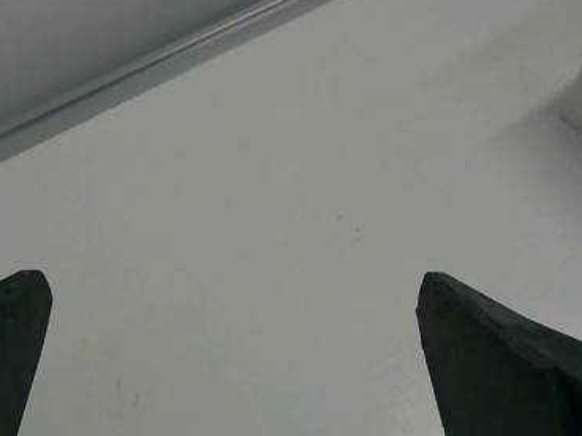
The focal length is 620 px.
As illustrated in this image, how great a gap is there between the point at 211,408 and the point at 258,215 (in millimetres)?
135

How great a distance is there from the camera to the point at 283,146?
1.509 ft

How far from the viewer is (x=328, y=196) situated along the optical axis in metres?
0.434

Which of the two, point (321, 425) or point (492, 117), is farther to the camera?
point (492, 117)

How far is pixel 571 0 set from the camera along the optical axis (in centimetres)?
49.8

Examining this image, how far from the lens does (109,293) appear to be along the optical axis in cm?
41.6

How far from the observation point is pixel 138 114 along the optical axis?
49.2 cm

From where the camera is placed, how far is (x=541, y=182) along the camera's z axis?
42.2 centimetres

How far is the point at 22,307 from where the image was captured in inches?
5.20

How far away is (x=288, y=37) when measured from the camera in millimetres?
515

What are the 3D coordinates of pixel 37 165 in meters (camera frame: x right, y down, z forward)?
(-0.202, -0.042, 0.479)

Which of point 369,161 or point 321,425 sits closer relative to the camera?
point 321,425

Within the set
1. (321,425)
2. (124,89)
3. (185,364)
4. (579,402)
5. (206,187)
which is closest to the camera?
(579,402)

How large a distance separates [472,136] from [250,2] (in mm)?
252

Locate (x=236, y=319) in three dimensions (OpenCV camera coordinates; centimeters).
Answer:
(-3.6, 6.6, 39.7)

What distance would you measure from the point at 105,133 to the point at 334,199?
194 millimetres

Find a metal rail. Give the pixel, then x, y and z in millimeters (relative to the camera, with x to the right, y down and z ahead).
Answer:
(219, 26), at (-65, -171, 547)

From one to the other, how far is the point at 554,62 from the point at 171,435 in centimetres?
37.8
